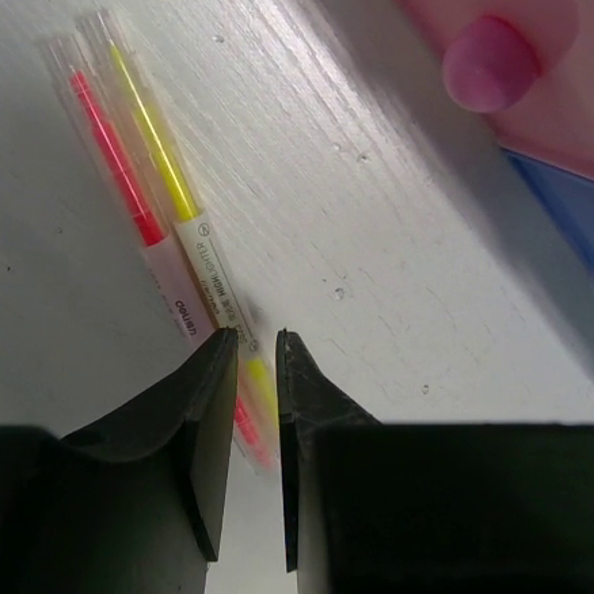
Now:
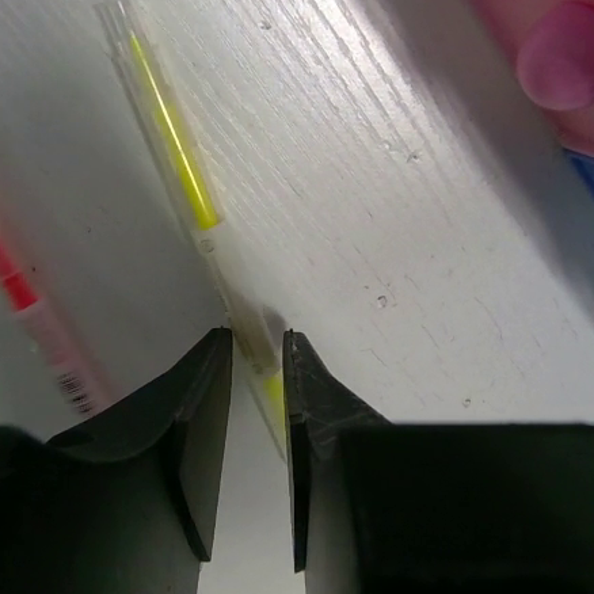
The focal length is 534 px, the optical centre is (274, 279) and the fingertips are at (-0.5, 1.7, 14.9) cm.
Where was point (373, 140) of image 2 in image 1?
[324, 142]
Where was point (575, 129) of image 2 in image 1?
[507, 129]
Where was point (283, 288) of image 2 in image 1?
[247, 282]
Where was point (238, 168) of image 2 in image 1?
[198, 170]
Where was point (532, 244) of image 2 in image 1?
[477, 237]
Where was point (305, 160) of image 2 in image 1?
[261, 162]
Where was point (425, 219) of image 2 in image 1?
[376, 215]
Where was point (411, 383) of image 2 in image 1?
[371, 371]
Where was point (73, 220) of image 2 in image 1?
[48, 221]
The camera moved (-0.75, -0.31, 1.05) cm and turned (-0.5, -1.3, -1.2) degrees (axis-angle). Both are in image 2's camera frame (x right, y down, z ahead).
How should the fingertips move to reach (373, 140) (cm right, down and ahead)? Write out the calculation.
In image 1: (324, 142)
Lens distortion: small
Corrected for the turn = (324, 142) rotated by (0.5, 1.3, 1.2) degrees = (339, 138)
Parallax in x = 339 − 373 = -34 px
Pixels from centre = 339 − 274 = 65 px
Depth = (focal length × move right − pixels from centre × move ahead) ÷ parallax = (534 × (-0.75) − 65 × 1.05) ÷ (-34) = (-400.5 − 68.25) ÷ (-34) = -468.75 ÷ (-34) = 13.8 cm
Right of the camera = (x − centre x) × depth ÷ focal length = (373 − 274) × 13.8 ÷ 534 = 2.6 cm
Down from the camera = (y − centre y) × depth ÷ focal length = (140 − 279) × 13.8 ÷ 534 = -3.6 cm
Offset = (right, down, depth) − fingertips = (2.6, -3.6, 13.8) − (-0.5, 1.7, 14.9) = (3.1, -5.3, -1.1) cm
Between the fingers? no
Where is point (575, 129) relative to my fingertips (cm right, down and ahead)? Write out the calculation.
In image 1: (507, 129)
Lens distortion: small
Corrected for the turn = (507, 129) rotated by (0.5, 1.3, 1.2) degrees = (525, 127)
Parallax in x = 525 − 575 = -50 px
Pixels from centre = 525 − 274 = 251 px
Depth = (focal length × move right − pixels from centre × move ahead) ÷ parallax = (534 × (-0.75) − 251 × 1.05) ÷ (-50) = (-400.5 − 263.55) ÷ (-50) = -664.05 ÷ (-50) = 13.3 cm
Right of the camera = (x − centre x) × depth ÷ focal length = (575 − 274) × 13.3 ÷ 534 = 7.5 cm
Down from the camera = (y − centre y) × depth ÷ focal length = (129 − 279) × 13.3 ÷ 534 = -3.7 cm
Offset = (right, down, depth) − fingertips = (7.5, -3.7, 13.3) − (-0.5, 1.7, 14.9) = (8.0, -5.4, -1.6) cm
Between the fingers? no
